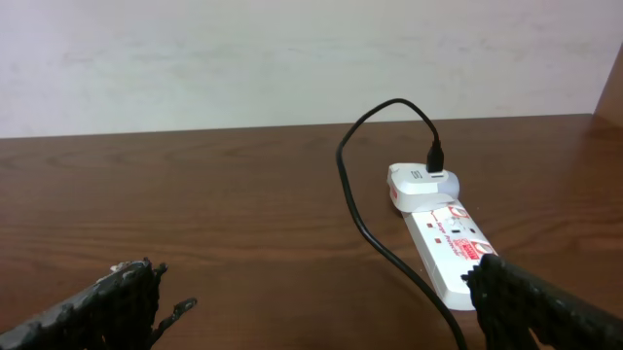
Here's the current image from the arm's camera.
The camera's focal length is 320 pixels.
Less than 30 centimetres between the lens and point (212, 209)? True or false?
false
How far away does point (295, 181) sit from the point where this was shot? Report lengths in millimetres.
442 millimetres
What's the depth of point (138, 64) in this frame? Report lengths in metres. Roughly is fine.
0.54 metres
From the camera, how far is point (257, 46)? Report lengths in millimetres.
536 millimetres
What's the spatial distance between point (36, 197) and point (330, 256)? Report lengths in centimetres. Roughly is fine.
42 centimetres
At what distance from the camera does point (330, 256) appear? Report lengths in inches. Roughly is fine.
13 inches
